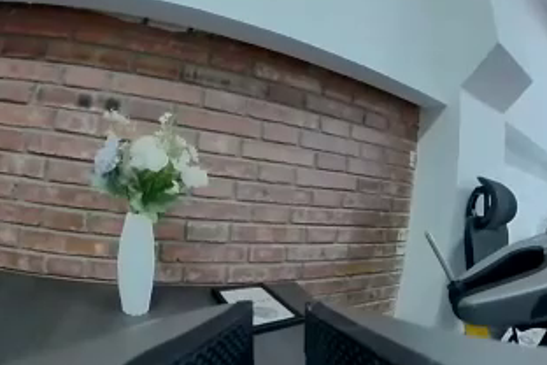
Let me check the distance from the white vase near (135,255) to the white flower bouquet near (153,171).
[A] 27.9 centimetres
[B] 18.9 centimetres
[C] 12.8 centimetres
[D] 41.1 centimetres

B

